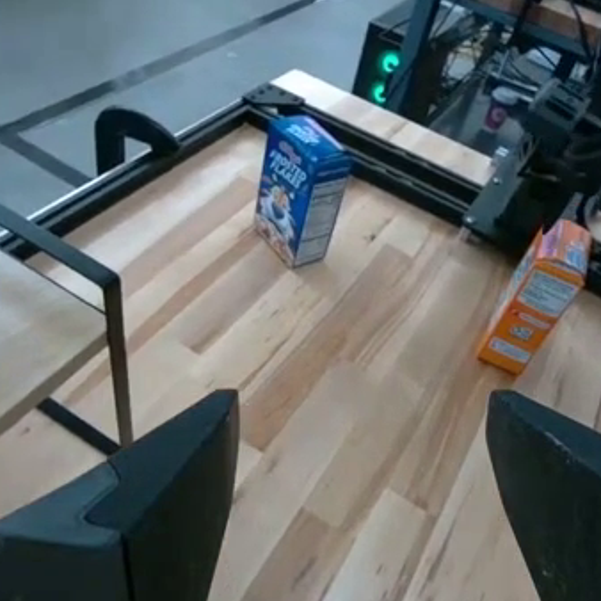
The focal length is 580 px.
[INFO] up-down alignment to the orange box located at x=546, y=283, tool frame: 0.075 m down
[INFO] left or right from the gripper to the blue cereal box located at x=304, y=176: Left
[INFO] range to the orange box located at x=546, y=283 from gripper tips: 0.389 m
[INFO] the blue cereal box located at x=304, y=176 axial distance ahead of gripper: 0.416 m
